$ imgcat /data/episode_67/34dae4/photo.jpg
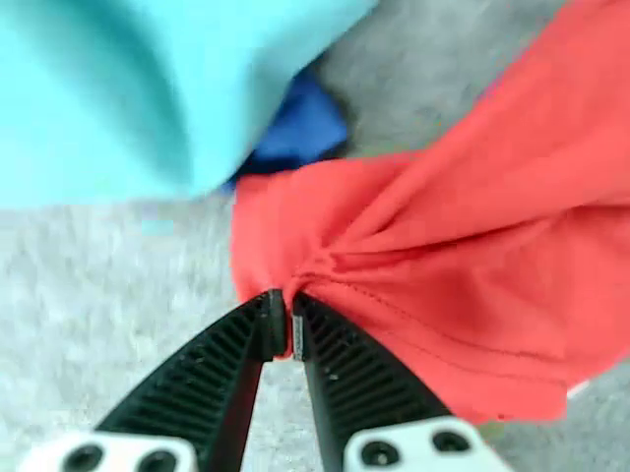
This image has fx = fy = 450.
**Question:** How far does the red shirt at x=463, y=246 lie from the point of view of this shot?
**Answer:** 0.150m.

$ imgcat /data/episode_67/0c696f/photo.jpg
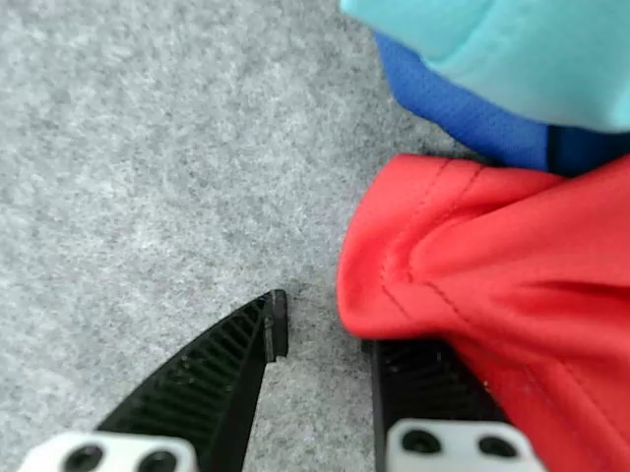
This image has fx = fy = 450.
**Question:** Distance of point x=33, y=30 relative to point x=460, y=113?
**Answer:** 0.106m.

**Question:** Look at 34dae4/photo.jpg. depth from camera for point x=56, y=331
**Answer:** 0.177m.

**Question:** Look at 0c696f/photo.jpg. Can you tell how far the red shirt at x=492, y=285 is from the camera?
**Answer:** 0.092m.

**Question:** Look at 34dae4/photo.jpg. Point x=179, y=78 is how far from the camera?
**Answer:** 0.095m.

